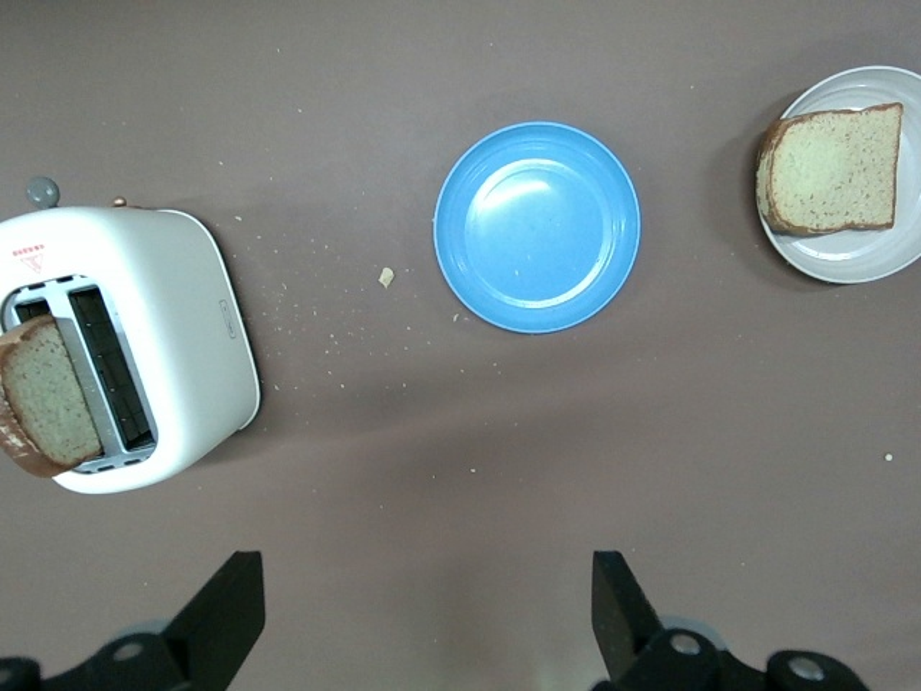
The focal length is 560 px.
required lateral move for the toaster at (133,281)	left
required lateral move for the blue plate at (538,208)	right
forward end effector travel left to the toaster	26 cm
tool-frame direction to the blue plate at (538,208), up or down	up
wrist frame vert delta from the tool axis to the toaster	up: 9 cm
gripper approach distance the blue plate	40 cm
